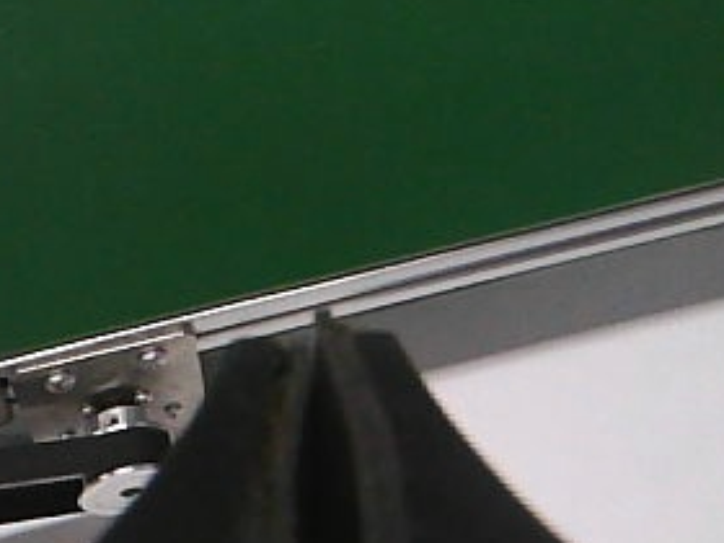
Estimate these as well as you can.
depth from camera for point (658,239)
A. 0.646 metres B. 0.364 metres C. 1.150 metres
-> B
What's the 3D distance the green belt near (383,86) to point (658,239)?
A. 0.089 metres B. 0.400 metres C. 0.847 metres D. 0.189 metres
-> A
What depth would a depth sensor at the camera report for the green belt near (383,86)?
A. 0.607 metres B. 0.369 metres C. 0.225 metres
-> B
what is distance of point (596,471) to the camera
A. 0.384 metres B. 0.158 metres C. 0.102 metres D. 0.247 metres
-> A
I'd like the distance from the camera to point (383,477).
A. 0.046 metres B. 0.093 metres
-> B
